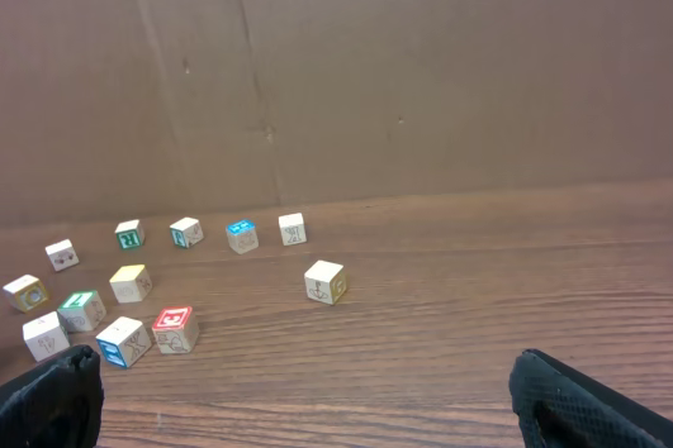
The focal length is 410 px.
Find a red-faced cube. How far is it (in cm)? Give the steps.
Pixel: (176, 323)
Edge pixels: (174, 307), (176, 351)
Size in the image = sqrt((176 - 174)**2 + (351 - 307)**2) = 44 px
Physical size ~ 4.0 cm
Depth = focal length * physical size / size in the image = 410 * 4.0 / 44 = 37.3 cm
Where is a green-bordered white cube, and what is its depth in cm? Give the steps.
Pixel: (81, 310)
Edge pixels: (73, 294), (91, 329)
Size in the image = sqrt((91 - 73)**2 + (329 - 294)**2) = 39 px
Physical size ~ 4.1 cm
Depth = focal length * physical size / size in the image = 410 * 4.1 / 39 = 43.1 cm
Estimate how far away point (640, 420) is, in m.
0.06
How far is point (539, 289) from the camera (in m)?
0.38
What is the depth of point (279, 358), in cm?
35.2
